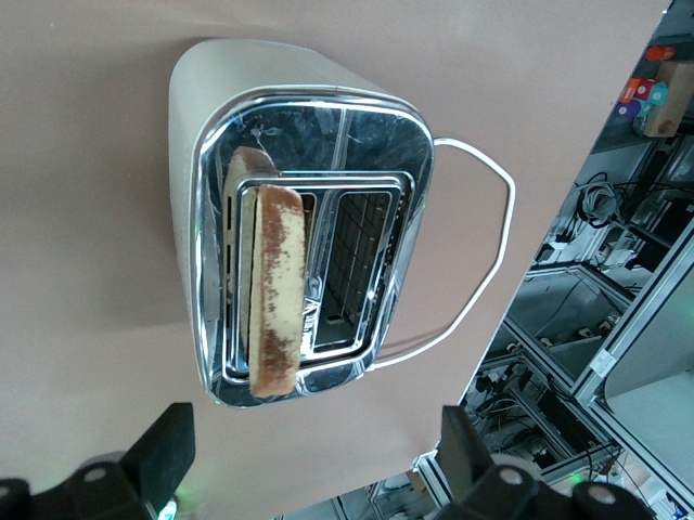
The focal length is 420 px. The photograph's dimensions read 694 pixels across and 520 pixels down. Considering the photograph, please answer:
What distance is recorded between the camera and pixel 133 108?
13.47 inches

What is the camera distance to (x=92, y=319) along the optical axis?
43.1cm

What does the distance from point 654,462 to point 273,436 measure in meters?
1.132

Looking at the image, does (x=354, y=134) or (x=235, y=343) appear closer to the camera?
(x=354, y=134)

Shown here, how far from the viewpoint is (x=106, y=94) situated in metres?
0.328

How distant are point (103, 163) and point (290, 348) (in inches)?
10.76

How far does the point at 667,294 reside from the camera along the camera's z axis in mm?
1106

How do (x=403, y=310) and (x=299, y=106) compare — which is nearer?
(x=299, y=106)

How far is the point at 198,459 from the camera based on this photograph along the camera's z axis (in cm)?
63.9

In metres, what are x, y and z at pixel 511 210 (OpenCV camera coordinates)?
(0.236, -0.075, 0.611)

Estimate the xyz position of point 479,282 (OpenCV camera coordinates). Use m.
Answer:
(0.211, 0.033, 0.681)

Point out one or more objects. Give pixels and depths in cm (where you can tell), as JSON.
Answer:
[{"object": "white cord", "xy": [502, 247]}, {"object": "bread", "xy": [277, 286], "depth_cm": 18.0}]

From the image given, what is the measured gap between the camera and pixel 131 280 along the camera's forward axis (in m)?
0.425

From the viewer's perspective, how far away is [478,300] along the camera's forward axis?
0.708 metres

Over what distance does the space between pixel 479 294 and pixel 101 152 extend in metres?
0.567

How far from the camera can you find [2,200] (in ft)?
1.113

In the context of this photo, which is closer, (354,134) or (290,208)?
(290,208)

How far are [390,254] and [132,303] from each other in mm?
298
